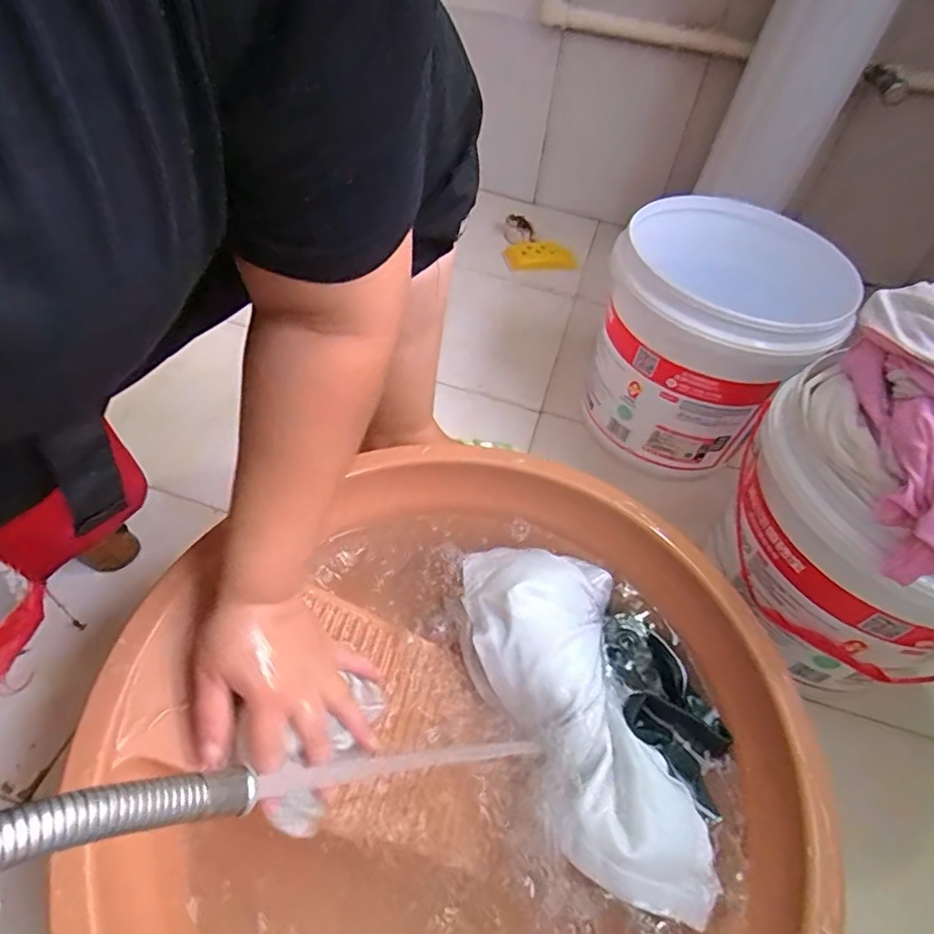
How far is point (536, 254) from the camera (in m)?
1.062
